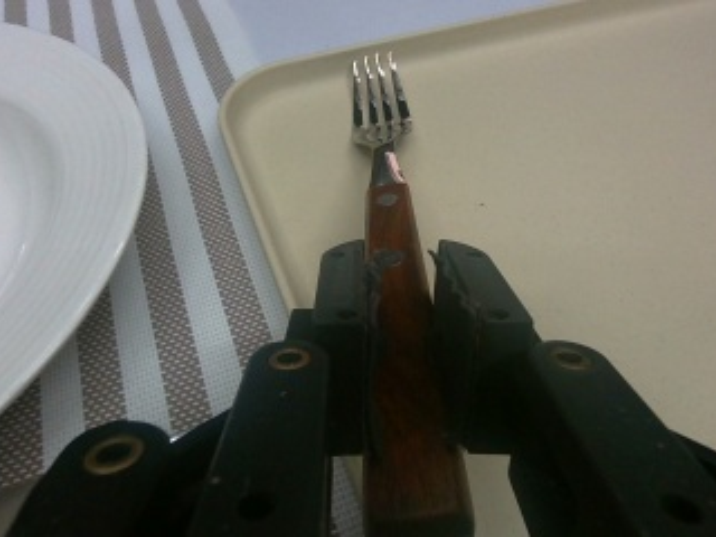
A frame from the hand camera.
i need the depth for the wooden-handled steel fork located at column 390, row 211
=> Depth: 14.4 centimetres.
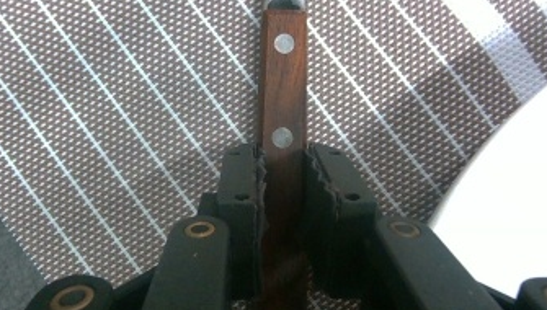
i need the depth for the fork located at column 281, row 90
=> Depth: 9.2 centimetres.
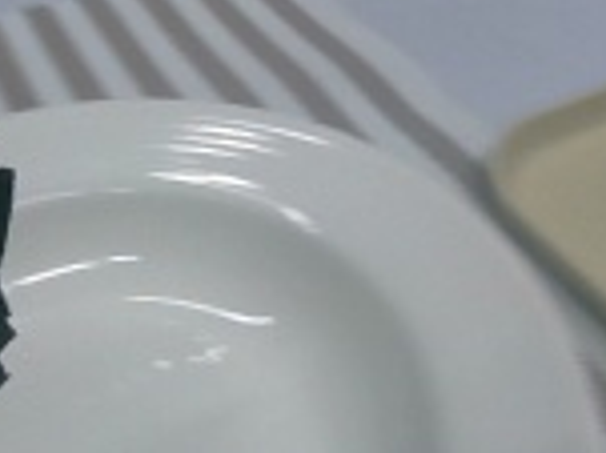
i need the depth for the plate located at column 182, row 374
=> Depth: 21.6 centimetres.
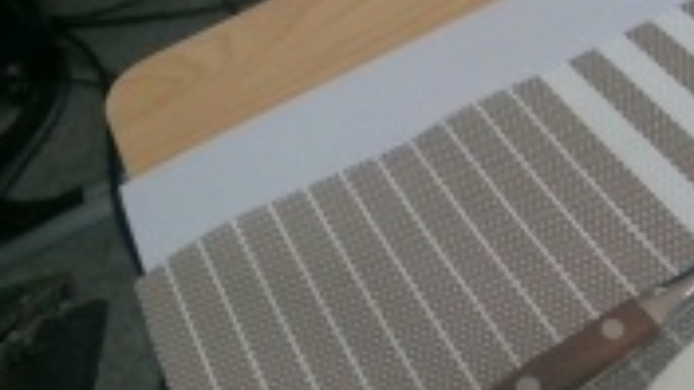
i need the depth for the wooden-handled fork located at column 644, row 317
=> Depth: 21.2 centimetres.
